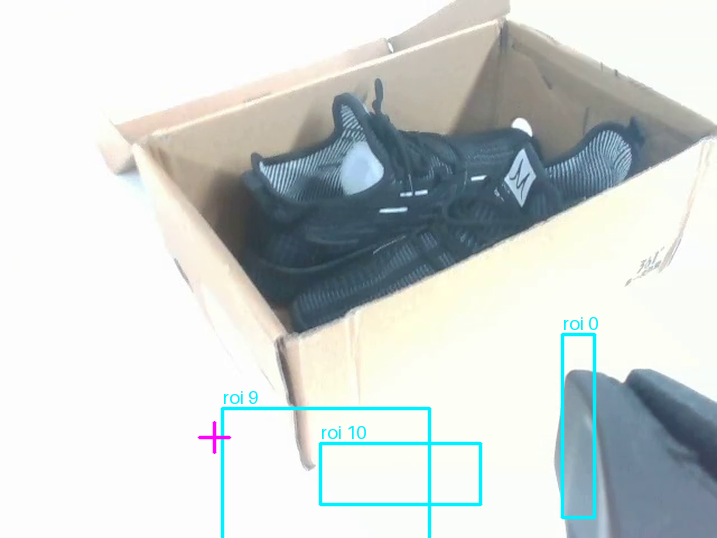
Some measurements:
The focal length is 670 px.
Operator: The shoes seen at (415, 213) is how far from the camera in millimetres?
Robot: 491
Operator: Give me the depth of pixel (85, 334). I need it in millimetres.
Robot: 504
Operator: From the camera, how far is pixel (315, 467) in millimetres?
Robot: 403
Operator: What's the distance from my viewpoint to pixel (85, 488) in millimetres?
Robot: 415
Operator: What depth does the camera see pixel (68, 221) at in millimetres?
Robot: 598
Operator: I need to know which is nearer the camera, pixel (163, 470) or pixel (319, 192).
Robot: pixel (163, 470)
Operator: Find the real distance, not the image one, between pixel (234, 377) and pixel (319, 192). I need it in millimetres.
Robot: 163
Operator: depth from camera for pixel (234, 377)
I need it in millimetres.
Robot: 469
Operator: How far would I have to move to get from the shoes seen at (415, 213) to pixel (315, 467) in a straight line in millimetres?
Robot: 195
